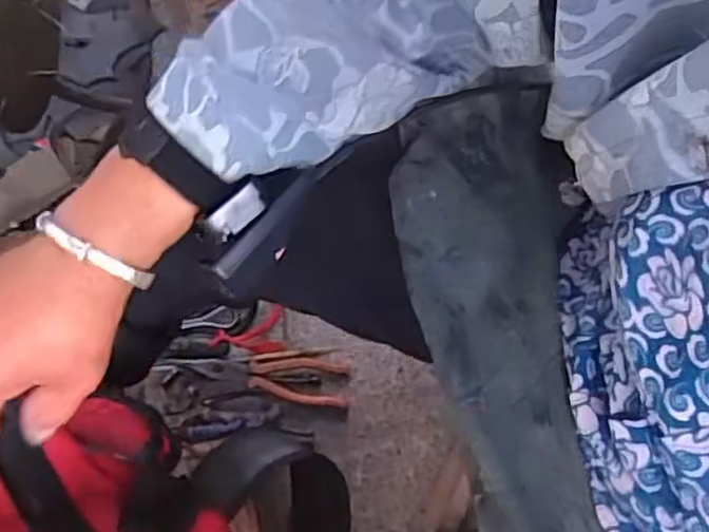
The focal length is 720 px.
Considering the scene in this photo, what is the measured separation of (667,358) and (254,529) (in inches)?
20.63

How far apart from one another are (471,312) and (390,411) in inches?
16.64

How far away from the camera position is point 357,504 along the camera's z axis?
74.5cm

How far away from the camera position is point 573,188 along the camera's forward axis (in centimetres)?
34.7

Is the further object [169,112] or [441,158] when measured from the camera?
[441,158]

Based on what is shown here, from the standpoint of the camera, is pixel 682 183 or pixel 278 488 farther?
pixel 278 488

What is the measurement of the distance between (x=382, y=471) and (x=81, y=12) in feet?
2.287

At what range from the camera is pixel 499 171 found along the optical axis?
0.400 meters

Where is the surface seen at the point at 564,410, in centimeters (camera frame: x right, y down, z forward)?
(9.8, 6.7, 33.3)

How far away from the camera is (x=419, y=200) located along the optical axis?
0.398m

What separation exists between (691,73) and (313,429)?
1.977 feet

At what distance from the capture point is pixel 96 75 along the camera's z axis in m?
0.878

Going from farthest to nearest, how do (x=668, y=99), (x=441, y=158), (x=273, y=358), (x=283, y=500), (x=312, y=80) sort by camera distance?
(x=273, y=358)
(x=283, y=500)
(x=441, y=158)
(x=312, y=80)
(x=668, y=99)

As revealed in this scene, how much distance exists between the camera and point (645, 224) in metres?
0.266

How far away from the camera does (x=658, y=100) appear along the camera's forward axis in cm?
25.7

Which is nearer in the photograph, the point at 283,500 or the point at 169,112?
the point at 169,112

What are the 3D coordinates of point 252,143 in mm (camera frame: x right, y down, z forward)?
(-48, -57, 335)

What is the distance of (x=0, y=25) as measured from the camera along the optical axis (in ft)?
1.342

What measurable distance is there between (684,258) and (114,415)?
39.7 cm

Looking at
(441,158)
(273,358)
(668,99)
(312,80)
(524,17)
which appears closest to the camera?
(668,99)

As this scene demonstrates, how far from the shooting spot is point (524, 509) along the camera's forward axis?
34.7cm

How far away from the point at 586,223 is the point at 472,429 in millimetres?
126

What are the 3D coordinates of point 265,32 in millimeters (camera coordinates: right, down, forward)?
(-39, -103, 315)
